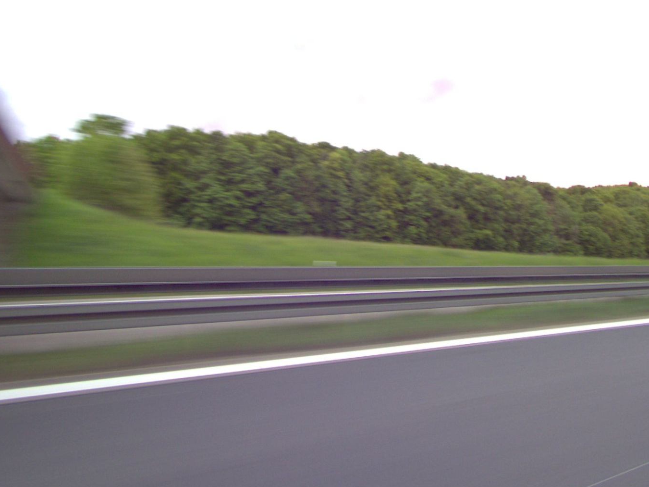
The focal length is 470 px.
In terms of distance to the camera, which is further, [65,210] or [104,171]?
[104,171]

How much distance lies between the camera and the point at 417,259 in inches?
1242

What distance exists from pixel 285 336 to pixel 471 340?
303cm

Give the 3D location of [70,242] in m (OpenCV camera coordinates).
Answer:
(-12.20, -0.03, 22.76)

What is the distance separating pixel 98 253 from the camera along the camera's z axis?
22.1 metres

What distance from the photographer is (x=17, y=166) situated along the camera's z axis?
22.2 meters

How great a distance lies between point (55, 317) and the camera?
544 cm

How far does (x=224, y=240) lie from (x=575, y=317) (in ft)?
67.2

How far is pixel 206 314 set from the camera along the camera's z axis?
20.8ft

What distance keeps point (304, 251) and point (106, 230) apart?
10.8 metres

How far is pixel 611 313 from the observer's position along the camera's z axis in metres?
11.3

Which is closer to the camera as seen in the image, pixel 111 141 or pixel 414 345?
pixel 414 345

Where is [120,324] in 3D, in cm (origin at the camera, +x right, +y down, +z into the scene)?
(-250, 95, 578)

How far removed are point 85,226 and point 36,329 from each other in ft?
70.0

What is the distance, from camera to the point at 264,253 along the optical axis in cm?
2672

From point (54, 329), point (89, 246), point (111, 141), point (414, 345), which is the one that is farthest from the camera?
point (111, 141)

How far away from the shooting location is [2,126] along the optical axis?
16.1 m

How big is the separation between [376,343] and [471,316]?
3564 millimetres

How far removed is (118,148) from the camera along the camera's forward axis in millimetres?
39603

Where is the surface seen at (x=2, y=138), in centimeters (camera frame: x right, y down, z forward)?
(-1182, -371, 1742)

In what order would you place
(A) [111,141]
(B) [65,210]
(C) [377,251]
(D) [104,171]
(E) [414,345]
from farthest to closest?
(A) [111,141] → (D) [104,171] → (C) [377,251] → (B) [65,210] → (E) [414,345]

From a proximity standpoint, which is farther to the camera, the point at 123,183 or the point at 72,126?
the point at 72,126

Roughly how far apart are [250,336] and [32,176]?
2266cm
